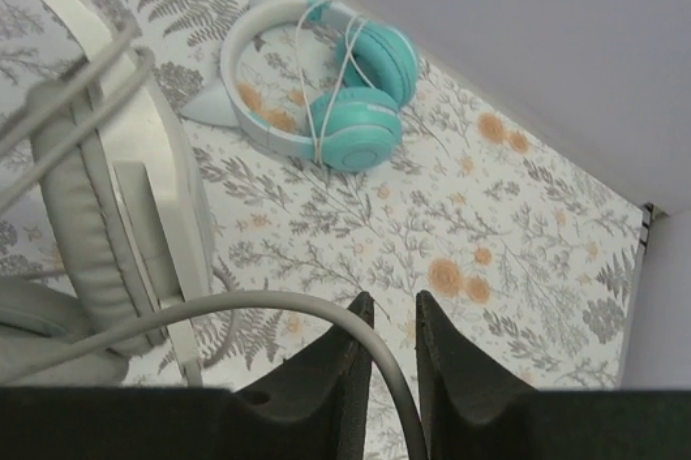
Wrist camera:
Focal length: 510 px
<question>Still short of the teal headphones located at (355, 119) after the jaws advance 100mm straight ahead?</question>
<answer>yes</answer>
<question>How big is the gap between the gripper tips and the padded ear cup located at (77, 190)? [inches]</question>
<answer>Estimated at 4.5in.</answer>
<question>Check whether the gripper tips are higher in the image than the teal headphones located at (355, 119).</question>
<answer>No.</answer>
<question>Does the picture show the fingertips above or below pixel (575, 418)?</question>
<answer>The fingertips appear above pixel (575, 418) in the picture.</answer>
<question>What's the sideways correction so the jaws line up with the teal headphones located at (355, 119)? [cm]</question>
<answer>3.7cm left or so.</answer>
